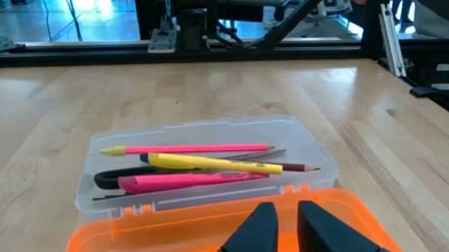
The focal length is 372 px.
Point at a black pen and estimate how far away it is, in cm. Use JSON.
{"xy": [102, 180], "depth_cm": 34.2}
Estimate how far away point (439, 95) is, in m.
0.578
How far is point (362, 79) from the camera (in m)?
0.647
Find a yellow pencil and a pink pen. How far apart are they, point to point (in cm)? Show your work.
Yellow pencil: at (212, 163), depth: about 36.5 cm
Pink pen: at (187, 181), depth: about 33.7 cm
Gap across the image: about 2.5 cm
Depth gap = 36.5 - 33.7 = 2.8 cm
Total distance = sqrt(gap across the image^2 + depth gap^2) = sqrt(2.5^2 + 2.8^2) = 3.8 cm
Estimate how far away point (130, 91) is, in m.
0.586
